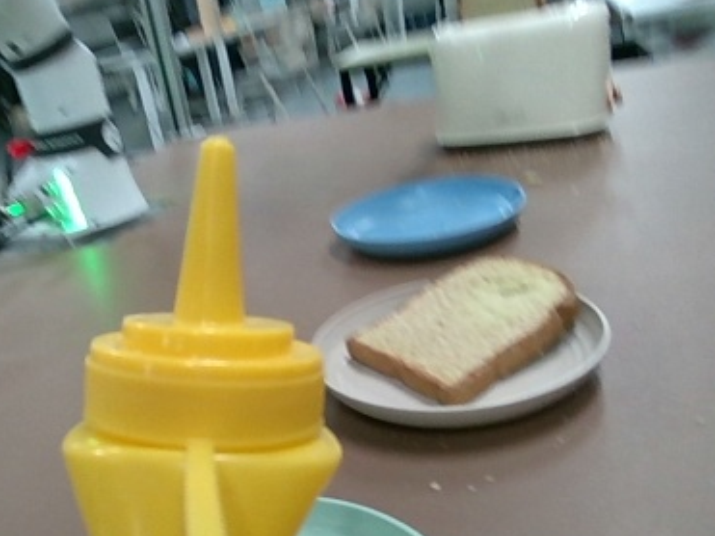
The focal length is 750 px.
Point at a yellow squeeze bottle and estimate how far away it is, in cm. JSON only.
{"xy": [201, 394], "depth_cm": 11.2}
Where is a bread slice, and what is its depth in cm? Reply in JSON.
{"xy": [492, 313], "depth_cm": 52.0}
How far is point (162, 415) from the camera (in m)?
0.112
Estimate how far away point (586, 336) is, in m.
0.497
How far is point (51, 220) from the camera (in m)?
1.051
